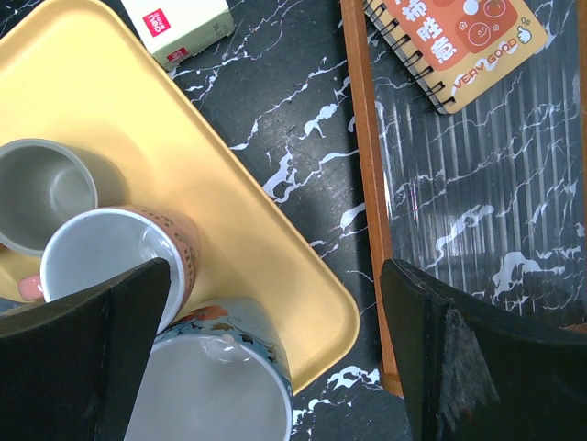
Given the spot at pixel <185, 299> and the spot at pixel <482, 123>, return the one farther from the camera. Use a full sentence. Looking at the spot at pixel <185, 299> and the spot at pixel <482, 123>, the one further back is the spot at pixel <482, 123>.
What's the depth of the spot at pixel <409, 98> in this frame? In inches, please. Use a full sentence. The range from the camera to the spot at pixel <409, 98> is 9.9 in.
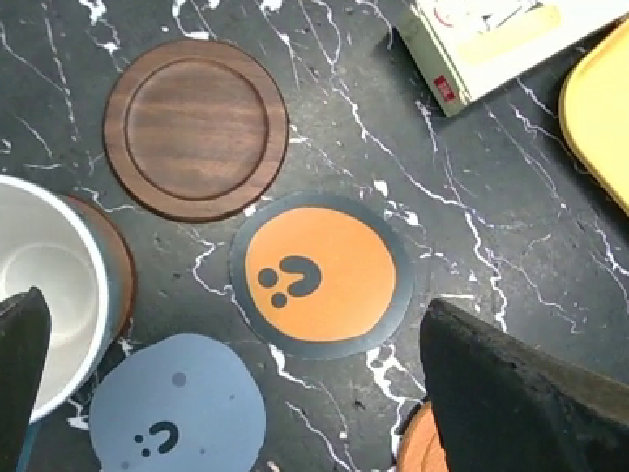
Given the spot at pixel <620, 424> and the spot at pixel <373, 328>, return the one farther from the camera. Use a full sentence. Looking at the spot at pixel <620, 424> and the spot at pixel <373, 328>, the one further back is the spot at pixel <373, 328>.
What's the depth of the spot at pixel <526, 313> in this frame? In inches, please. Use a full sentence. The range from the camera to the spot at pixel <526, 313> is 13.2 in.
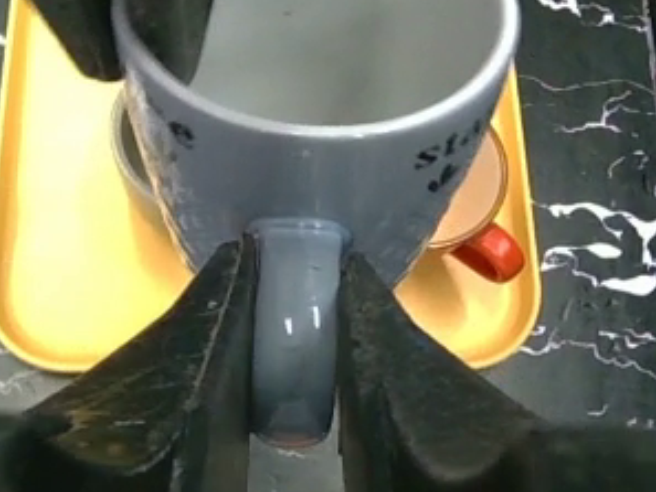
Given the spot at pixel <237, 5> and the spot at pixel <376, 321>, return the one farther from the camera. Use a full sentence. Looking at the spot at pixel <237, 5> and the spot at pixel <376, 321>, the one further back is the spot at pixel <237, 5>.
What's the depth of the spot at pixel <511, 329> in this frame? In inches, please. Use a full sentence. The range from the camera to the spot at pixel <511, 329> is 14.1 in.
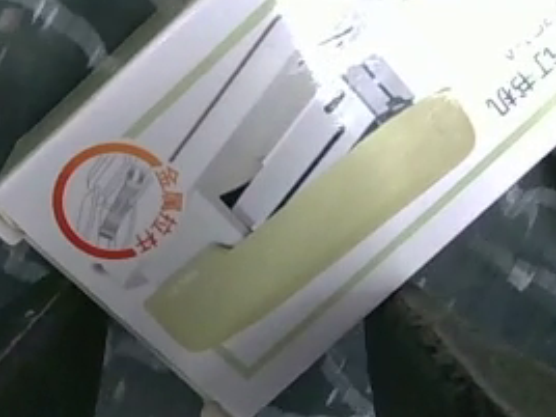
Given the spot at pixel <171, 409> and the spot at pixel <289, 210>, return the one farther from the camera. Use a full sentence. Looking at the spot at pixel <171, 409> and the spot at pixel <289, 210>, the one further back is the spot at pixel <171, 409>.
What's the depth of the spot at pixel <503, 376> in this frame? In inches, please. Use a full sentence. The range from the camera to the spot at pixel <503, 376> is 3.7 in.
